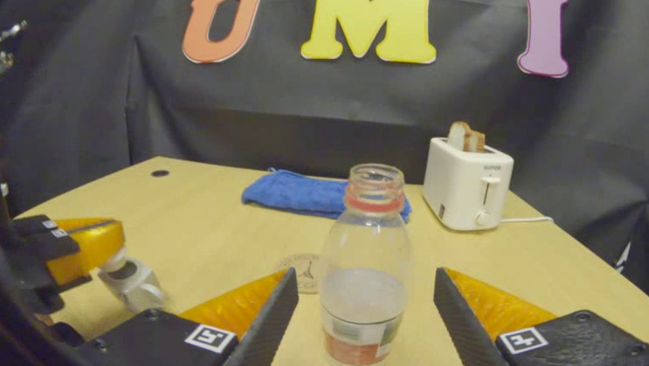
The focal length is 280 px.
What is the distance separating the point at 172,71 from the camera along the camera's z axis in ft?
2.710

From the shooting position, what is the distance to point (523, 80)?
1.596ft

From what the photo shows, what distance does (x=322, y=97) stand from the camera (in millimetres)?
681

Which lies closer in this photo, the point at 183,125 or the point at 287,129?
the point at 287,129

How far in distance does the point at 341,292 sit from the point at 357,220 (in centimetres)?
5.7

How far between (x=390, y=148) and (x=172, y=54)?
0.875m

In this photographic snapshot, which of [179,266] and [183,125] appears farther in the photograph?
[183,125]

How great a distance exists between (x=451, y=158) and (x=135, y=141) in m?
1.171

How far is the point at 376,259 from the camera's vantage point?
155mm

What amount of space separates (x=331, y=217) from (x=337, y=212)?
0.052 ft

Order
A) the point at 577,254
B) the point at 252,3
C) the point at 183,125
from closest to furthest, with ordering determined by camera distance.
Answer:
the point at 577,254, the point at 252,3, the point at 183,125

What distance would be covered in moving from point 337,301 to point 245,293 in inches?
2.75

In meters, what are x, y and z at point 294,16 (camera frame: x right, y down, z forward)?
(-0.108, -0.527, 0.655)

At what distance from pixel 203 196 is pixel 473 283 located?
0.597 meters

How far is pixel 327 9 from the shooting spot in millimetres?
612

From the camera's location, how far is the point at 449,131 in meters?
0.609

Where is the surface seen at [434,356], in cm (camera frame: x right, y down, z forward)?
(9.6, 20.1, 20.6)

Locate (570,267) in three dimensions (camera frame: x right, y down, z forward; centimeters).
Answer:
(38.6, 17.8, 29.8)

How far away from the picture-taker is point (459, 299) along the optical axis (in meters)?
0.107

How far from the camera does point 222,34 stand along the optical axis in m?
0.757

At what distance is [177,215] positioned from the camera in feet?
1.618

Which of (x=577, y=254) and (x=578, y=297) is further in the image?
(x=577, y=254)

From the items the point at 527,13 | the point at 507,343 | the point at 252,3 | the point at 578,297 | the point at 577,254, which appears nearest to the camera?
the point at 507,343
